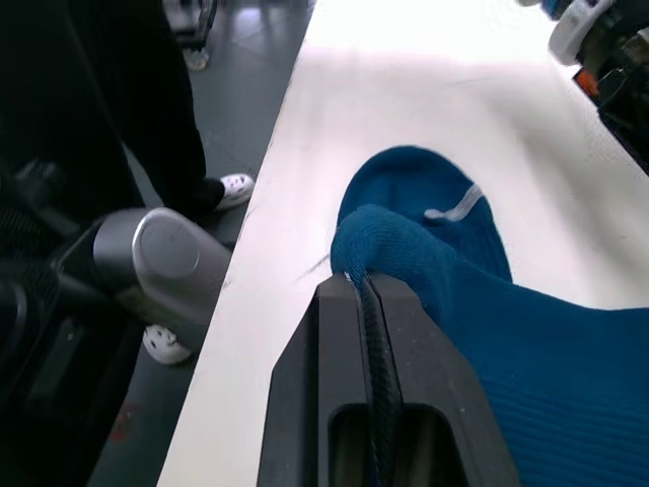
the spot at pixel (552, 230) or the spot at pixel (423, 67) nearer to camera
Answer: the spot at pixel (552, 230)
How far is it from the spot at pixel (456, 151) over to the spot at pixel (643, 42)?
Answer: 8.8 cm
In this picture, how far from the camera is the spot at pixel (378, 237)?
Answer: 10.4 cm
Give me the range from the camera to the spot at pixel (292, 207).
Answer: 20.1 cm
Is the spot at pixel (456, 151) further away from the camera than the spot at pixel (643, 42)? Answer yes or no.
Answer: yes
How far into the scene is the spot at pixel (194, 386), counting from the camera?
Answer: 15.2 cm
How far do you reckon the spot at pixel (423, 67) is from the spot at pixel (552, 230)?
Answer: 14.9 cm
